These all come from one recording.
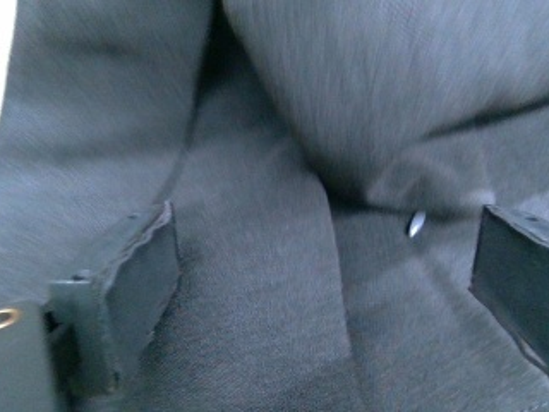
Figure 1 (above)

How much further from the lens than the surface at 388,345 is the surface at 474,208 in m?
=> 0.027
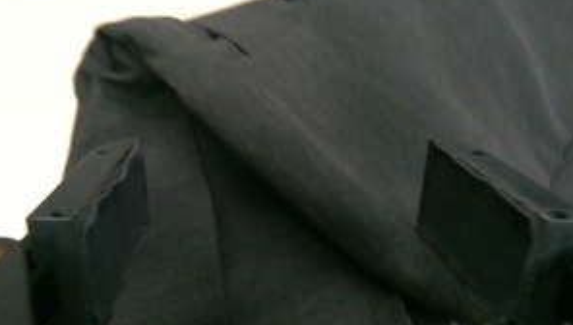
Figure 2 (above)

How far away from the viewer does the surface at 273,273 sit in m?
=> 0.125
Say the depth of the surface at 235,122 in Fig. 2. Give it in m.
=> 0.134
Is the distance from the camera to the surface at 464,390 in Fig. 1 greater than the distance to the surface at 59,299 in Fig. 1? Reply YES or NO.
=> YES
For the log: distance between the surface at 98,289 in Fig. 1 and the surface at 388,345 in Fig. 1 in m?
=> 0.082
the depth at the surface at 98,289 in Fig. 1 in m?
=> 0.064
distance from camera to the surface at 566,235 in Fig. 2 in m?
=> 0.070
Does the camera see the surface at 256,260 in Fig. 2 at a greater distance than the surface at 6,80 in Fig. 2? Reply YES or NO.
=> NO
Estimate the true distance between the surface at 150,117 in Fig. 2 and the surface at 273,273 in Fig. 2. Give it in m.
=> 0.075
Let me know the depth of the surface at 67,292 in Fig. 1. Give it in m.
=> 0.064
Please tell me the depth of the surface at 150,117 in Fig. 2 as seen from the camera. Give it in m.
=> 0.154
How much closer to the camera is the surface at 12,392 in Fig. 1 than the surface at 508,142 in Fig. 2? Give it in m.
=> 0.126
